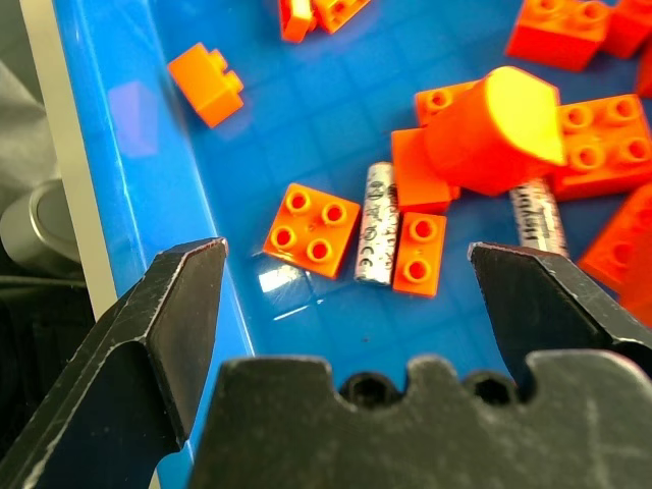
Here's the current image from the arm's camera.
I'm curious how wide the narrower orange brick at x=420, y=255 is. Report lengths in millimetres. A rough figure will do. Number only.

16

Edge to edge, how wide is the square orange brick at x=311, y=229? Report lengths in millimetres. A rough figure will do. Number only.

31

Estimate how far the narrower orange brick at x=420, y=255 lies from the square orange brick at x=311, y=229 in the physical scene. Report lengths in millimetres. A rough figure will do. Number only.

42

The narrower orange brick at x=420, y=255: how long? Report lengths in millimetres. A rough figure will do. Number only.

30

